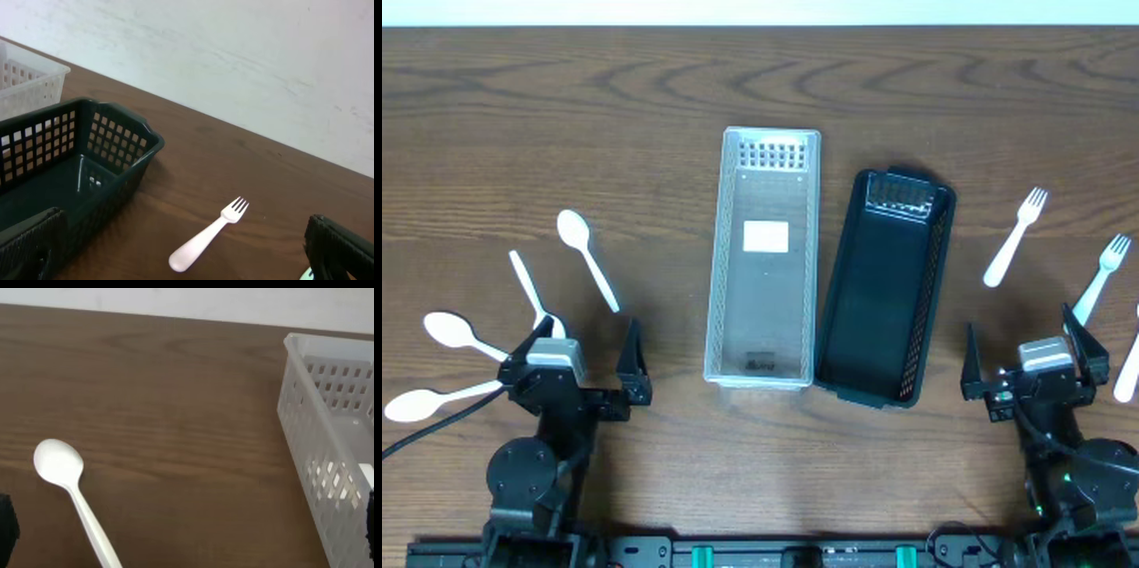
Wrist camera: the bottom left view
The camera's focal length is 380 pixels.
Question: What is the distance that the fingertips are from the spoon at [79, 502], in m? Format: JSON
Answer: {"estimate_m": 0.222}

